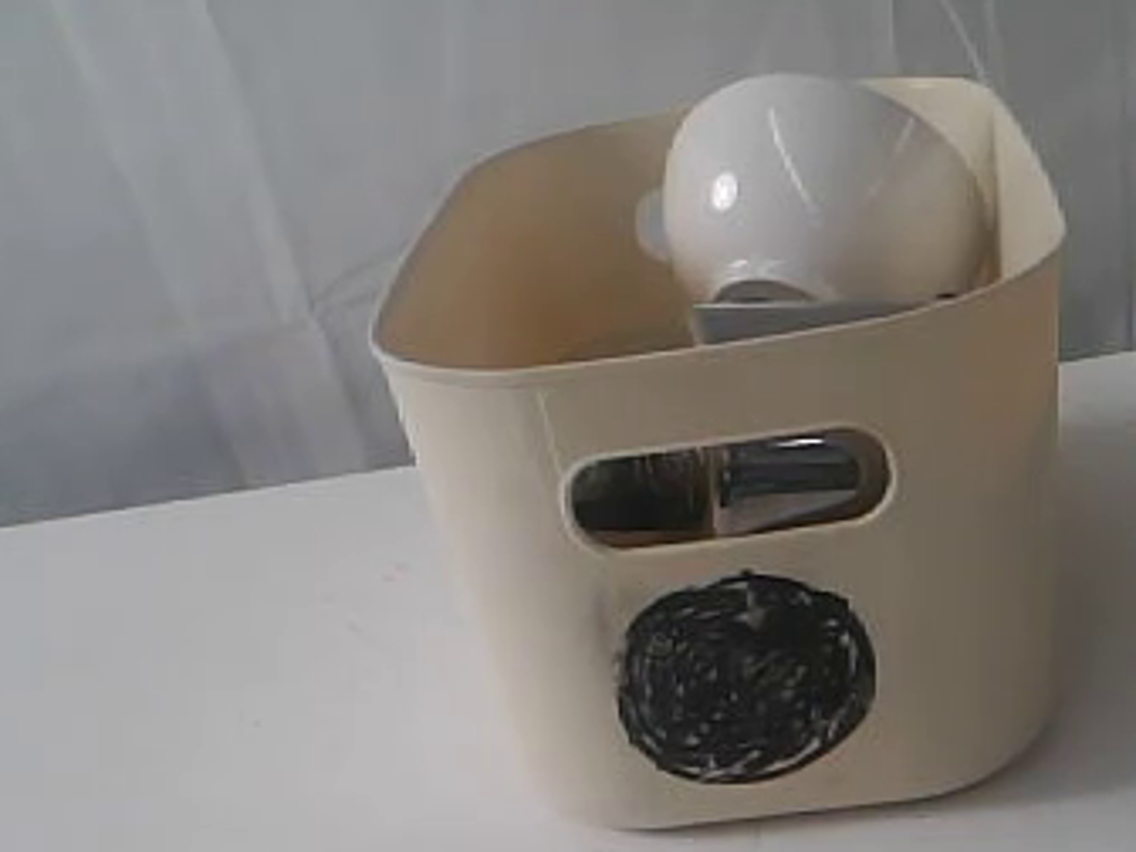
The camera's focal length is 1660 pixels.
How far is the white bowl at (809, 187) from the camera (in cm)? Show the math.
Actual size ≈ 10.2 cm
Opposite edges: (664, 186), (978, 191)
Size in pixels = √((978 − 664)² + (191 − 186)²) = 314 px
Depth = focal length × actual size ÷ size in pixels = 1660 × 10.2 ÷ 314 = 53.9 cm
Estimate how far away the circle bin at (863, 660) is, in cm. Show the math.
Actual size ≈ 15.5 cm
Opposite edges: (438, 512), (1056, 415)
Size in pixels = √((1056 − 438)² + (512 − 415)²) = 626 px
Depth = focal length × actual size ÷ size in pixels = 1660 × 15.5 ÷ 626 = 41.1 cm
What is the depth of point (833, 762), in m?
0.44
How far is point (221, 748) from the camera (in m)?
0.55
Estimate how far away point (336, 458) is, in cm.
80.6
